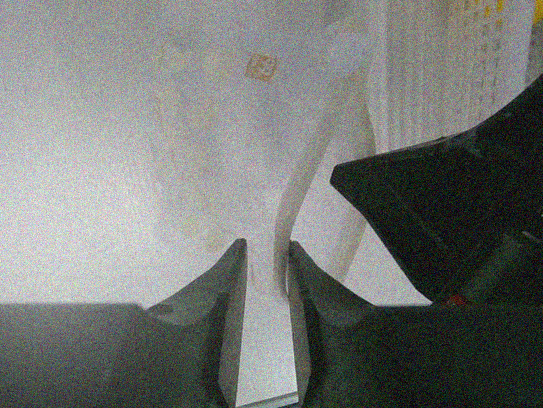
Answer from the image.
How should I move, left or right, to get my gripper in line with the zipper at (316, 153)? right
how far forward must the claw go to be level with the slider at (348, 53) 174 millimeters
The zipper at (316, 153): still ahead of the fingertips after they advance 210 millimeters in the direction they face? nope
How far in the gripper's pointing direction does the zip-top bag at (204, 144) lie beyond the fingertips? 116 millimeters
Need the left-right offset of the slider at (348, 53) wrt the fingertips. right 59 millimeters
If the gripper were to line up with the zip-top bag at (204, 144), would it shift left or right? left
